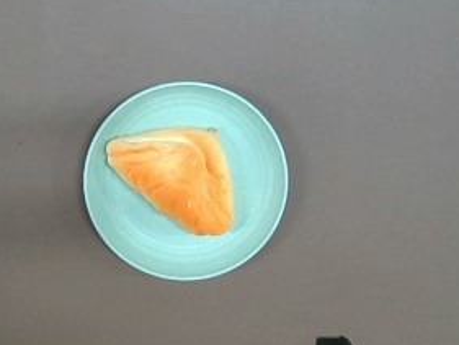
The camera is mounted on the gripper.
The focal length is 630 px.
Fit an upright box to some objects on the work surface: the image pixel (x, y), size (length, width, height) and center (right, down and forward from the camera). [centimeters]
1. light green plate: [138, 234], [19.7, 19.3, 1.8], [-4.4, 1.0, 63.1] cm

